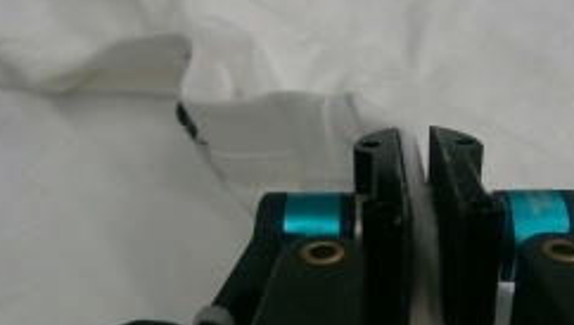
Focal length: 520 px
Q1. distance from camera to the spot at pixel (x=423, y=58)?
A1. About 0.226 meters from the camera.

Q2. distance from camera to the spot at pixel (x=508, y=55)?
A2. About 0.224 meters from the camera.

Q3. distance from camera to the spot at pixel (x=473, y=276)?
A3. About 0.083 meters from the camera.

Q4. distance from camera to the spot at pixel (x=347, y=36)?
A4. About 0.238 meters from the camera.

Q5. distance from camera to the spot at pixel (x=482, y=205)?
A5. About 0.081 meters from the camera.

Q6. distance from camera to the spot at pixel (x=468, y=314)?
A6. About 0.085 meters from the camera.

